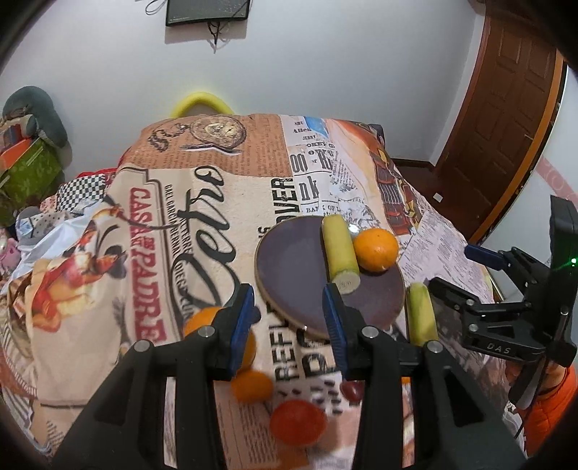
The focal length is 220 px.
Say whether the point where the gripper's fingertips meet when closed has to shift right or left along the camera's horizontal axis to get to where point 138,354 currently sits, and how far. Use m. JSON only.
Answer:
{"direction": "left", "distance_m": 0.051}

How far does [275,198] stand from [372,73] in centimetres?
131.0

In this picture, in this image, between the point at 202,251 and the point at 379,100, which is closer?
the point at 202,251

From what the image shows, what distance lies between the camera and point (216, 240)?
28.4 cm

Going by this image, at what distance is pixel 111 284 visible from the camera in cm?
18.9

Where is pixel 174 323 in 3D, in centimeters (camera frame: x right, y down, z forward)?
(-12.1, 9.6, 19.8)

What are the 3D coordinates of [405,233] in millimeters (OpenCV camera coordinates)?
(197, 1, 344)

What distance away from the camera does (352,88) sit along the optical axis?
3.738ft

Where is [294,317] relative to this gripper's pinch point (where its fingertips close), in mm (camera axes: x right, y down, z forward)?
(5, 46, 71)

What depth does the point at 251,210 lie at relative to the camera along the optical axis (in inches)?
13.26

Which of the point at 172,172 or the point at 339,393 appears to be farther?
the point at 172,172

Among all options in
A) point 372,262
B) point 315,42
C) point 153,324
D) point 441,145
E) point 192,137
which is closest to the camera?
point 153,324

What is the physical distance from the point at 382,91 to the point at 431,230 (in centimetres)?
131.2

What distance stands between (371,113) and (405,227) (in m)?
1.311

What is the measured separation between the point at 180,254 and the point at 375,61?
4.902 feet

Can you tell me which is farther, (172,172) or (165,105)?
(165,105)

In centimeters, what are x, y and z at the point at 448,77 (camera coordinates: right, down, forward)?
(131.5, -129.0, 113.3)

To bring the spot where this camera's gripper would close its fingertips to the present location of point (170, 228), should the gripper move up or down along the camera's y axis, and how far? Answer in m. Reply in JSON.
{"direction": "up", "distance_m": 0.041}

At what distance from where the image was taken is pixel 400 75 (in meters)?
1.100

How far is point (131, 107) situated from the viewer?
2.675ft

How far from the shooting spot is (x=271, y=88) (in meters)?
1.033

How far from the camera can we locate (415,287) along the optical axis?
250 mm

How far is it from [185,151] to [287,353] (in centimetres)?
37.3

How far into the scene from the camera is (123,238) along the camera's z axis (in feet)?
0.792

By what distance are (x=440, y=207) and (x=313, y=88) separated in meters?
1.305

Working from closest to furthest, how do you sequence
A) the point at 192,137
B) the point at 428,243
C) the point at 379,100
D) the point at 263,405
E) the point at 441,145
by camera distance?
1. the point at 263,405
2. the point at 428,243
3. the point at 192,137
4. the point at 379,100
5. the point at 441,145

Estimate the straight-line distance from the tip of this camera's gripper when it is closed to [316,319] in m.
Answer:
0.103
